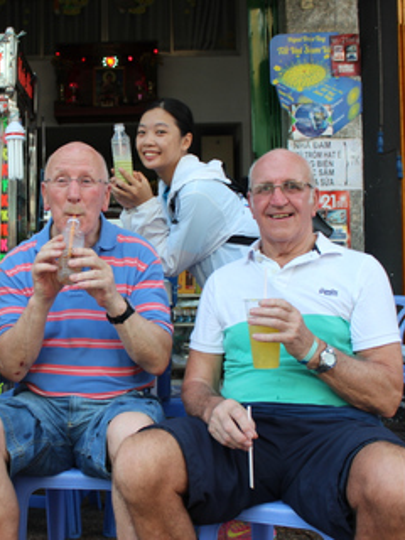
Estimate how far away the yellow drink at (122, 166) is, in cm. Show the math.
Edges: (122, 156), (122, 177)
Physical span ~ 9.5 cm
Apparent span = 177 - 156 = 21 px
Focal length ~ 630 px
Distance = focal length * physical span / apparent span = 630 * 9.5 / 21 = 285.0 cm
